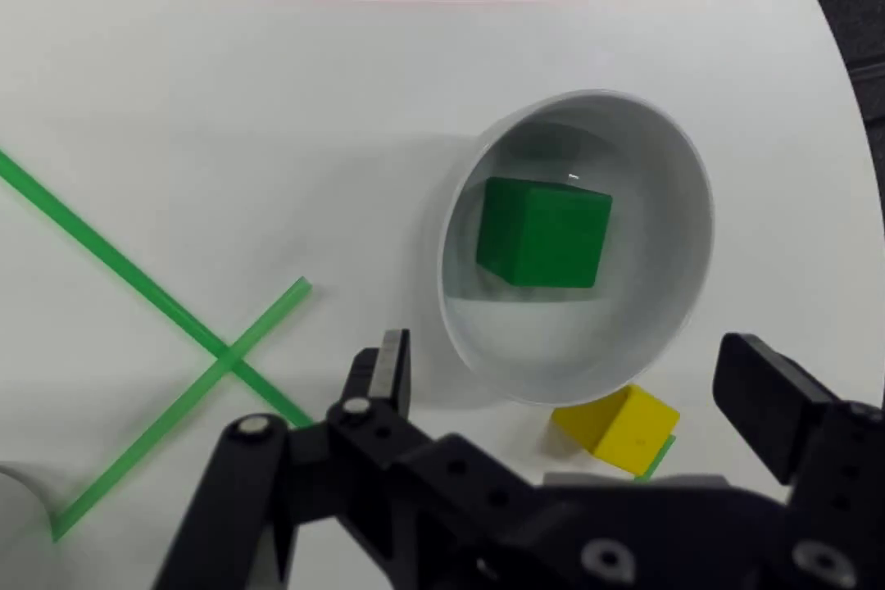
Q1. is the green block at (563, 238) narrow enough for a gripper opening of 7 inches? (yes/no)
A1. yes

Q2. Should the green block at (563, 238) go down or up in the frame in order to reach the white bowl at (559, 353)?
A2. down

